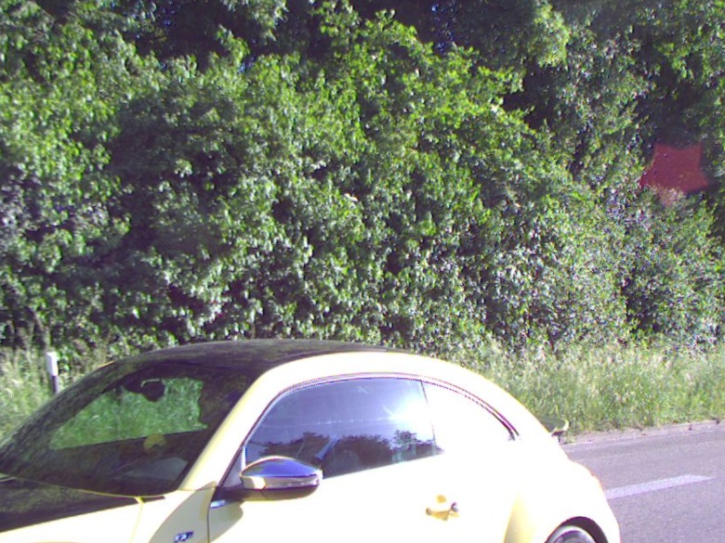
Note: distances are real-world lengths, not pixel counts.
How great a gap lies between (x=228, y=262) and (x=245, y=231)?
0.53 metres

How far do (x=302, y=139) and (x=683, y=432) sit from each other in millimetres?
7552

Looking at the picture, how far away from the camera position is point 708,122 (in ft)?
95.7

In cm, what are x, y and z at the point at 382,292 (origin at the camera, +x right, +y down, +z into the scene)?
(29, 34, 1498)

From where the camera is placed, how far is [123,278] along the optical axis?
470 inches

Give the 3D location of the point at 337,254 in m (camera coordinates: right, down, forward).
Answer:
(-0.40, -0.24, 14.22)

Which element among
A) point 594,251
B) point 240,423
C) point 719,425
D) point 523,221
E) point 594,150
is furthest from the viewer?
point 594,150

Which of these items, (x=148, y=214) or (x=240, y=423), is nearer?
(x=240, y=423)

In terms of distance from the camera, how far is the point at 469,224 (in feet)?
55.8

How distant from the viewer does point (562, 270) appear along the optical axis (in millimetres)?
18368

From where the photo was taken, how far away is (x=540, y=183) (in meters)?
18.4

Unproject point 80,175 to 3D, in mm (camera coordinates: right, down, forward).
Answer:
(-3689, -1201, 11823)

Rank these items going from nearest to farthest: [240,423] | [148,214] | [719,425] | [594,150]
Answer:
[240,423], [148,214], [719,425], [594,150]

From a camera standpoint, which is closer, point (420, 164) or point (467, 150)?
point (420, 164)

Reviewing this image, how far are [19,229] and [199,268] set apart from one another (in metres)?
2.42

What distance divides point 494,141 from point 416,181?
258cm

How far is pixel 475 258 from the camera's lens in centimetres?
1688

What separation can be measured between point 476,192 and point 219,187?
5.30 meters

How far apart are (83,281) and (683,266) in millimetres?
16654

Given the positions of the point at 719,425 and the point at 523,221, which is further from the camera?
the point at 523,221

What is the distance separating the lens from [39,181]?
36.5 feet

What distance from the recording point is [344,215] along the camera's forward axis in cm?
1428

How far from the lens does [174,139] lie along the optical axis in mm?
13022
